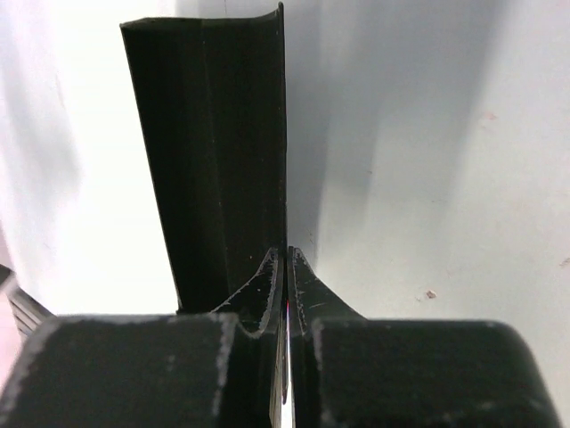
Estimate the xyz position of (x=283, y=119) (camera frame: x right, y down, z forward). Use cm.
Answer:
(-0.3, -5.1, 18.6)

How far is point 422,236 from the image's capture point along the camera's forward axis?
0.168m

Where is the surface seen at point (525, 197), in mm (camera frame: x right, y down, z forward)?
(96, -8, 140)

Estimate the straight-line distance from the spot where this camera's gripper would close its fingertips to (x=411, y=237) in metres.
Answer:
0.066

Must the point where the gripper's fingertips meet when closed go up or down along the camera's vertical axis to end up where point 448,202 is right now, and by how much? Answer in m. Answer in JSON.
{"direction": "up", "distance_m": 0.023}

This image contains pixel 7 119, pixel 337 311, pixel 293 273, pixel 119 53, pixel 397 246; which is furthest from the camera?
pixel 7 119

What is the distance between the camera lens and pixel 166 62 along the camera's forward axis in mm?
172

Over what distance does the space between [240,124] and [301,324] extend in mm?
138

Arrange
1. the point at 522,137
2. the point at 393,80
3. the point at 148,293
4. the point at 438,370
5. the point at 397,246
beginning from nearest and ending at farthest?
the point at 438,370
the point at 522,137
the point at 393,80
the point at 397,246
the point at 148,293

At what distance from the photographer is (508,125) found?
0.445ft

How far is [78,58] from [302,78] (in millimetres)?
213

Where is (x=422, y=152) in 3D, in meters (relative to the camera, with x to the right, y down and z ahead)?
(0.060, -0.029, 0.157)

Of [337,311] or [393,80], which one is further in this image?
[393,80]

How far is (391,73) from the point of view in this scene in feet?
0.507

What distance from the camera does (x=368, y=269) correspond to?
190 millimetres

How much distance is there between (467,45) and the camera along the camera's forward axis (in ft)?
0.446

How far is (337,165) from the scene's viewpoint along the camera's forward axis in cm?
18.2

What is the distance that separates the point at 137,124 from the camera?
0.867 ft

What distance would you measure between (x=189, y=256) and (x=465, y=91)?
0.175 meters

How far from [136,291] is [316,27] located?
286 mm

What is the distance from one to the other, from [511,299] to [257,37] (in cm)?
17.1

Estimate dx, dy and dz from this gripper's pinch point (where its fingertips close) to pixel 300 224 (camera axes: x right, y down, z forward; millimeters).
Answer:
(8, -12, 57)

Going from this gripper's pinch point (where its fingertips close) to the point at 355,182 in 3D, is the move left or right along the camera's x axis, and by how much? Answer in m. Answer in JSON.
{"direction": "right", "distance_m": 0.035}

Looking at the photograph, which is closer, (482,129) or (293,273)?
(293,273)

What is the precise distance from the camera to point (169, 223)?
209 mm

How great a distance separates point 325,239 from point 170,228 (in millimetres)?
93

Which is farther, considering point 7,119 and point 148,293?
point 7,119
